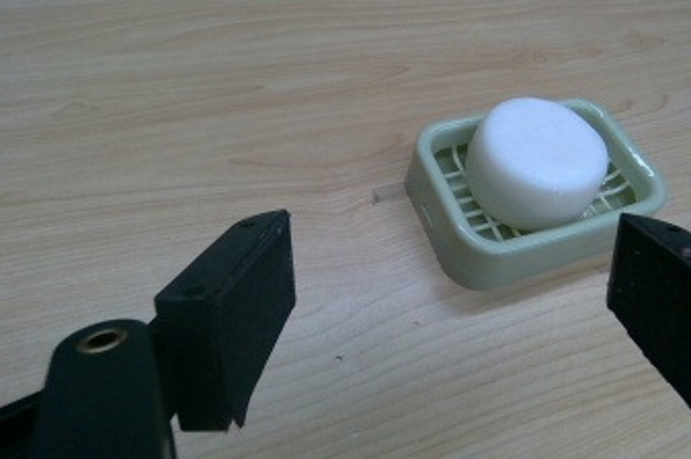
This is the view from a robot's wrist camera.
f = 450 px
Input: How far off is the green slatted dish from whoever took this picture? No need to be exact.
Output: roughly 213 millimeters
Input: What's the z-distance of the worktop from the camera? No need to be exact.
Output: roughly 266 millimeters
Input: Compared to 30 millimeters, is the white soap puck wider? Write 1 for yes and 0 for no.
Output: 1
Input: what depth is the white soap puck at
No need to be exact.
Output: roughly 202 millimeters
